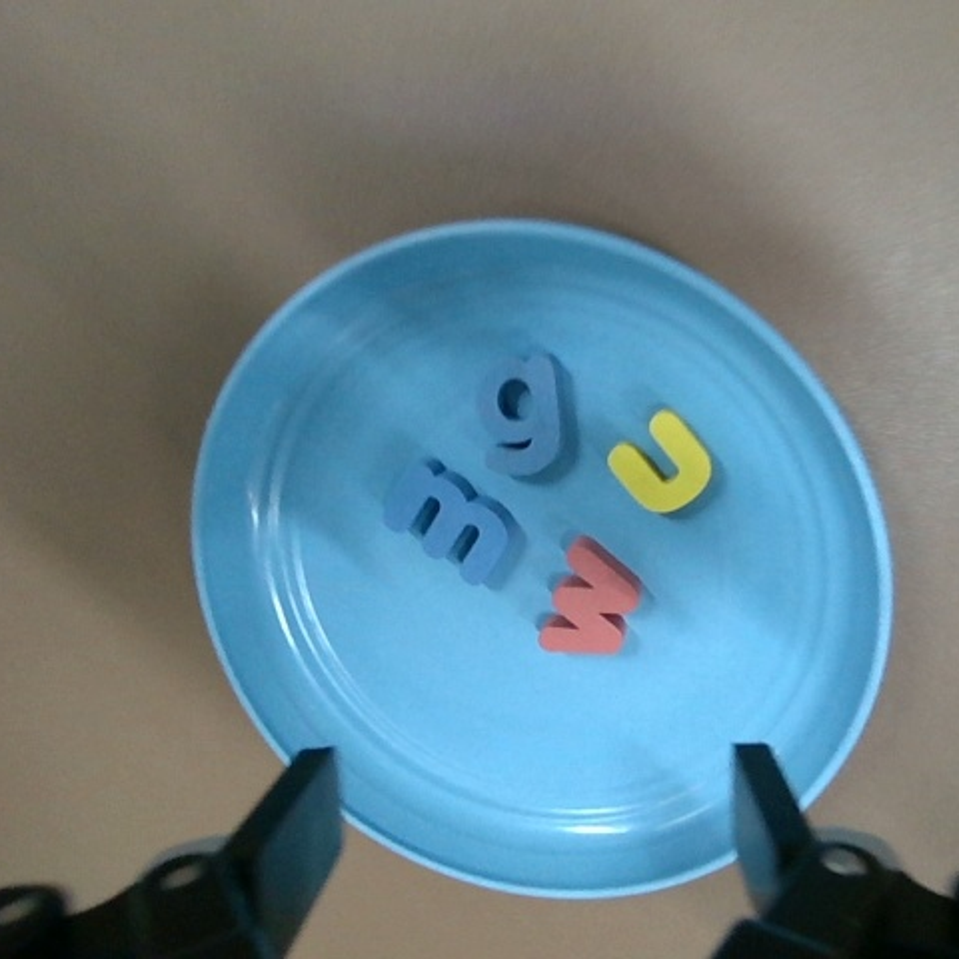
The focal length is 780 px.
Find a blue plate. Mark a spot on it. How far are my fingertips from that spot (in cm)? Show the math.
Where the fingertips would meet: pixel (537, 764), depth ≈ 16.4 cm
Blue plate: pixel (518, 768), depth ≈ 24.6 cm
Ahead = object depth - fingertip depth = 24.6 - 16.4 = 8.2 cm
Right of the fingertips ≈ -1.1 cm
Down from the fingertips ≈ 3.1 cm
Distance = √(ahead² + right² + down²) = √(8.2² + (-1.1)² + 3.1²) = 8.8 cm
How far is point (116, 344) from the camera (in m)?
0.24
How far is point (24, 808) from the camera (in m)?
0.31
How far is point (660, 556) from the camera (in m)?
0.22
